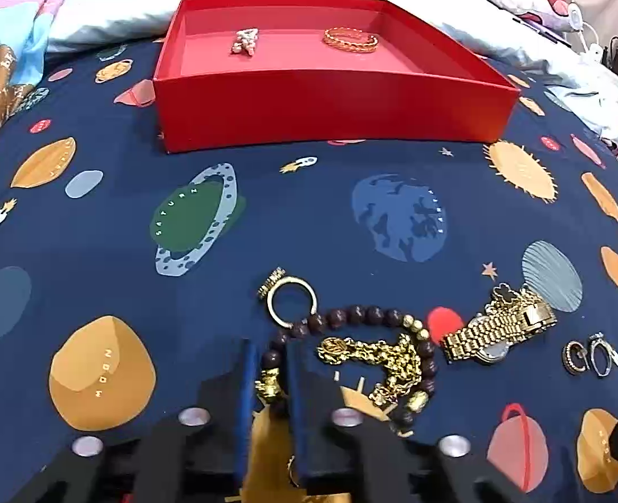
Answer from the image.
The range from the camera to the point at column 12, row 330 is 11.1 cm.
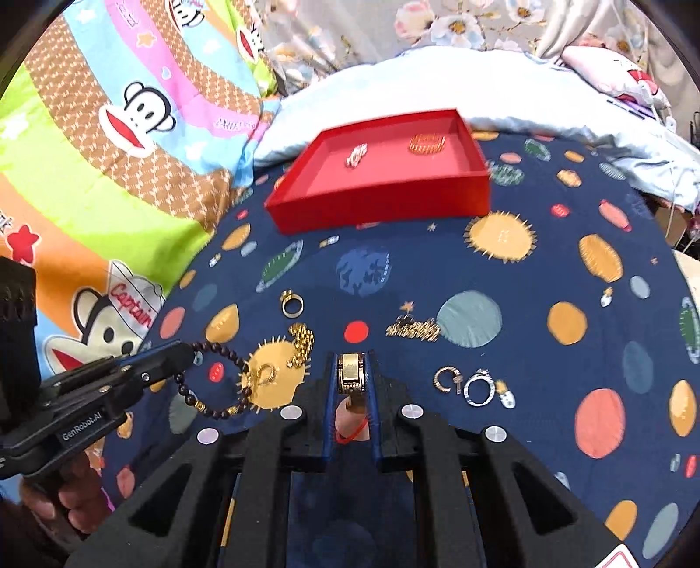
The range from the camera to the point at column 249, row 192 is 47.1 cm.
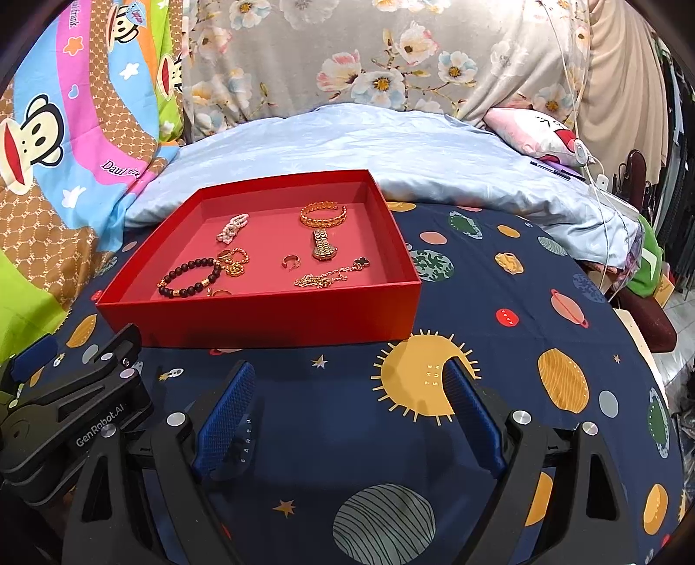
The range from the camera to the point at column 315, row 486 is 10.9 cm.
